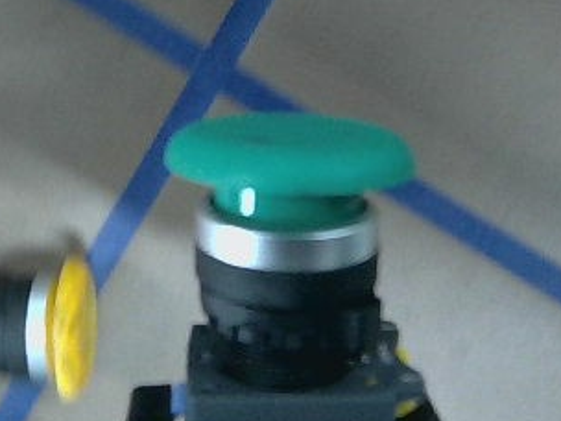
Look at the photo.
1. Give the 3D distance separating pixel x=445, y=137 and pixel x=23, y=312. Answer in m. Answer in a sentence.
A string stretched from pixel x=445, y=137 to pixel x=23, y=312 would measure 0.137 m.
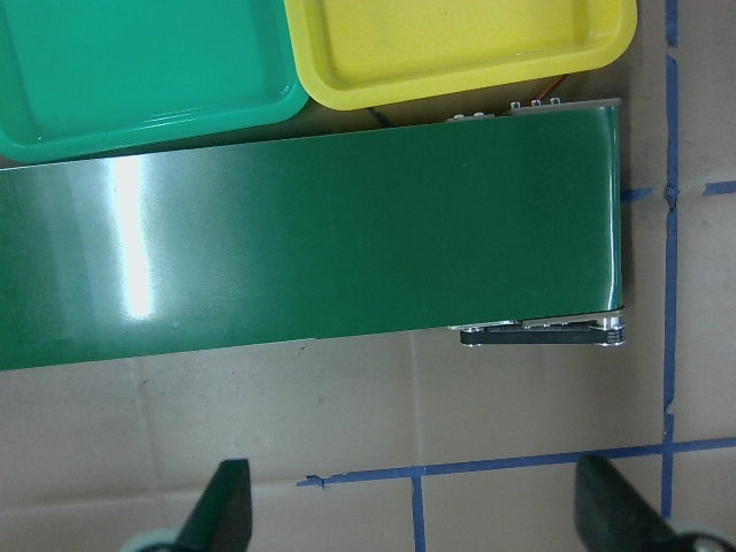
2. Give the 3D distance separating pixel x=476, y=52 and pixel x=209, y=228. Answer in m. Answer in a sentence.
A string stretched from pixel x=476, y=52 to pixel x=209, y=228 would measure 0.254 m.
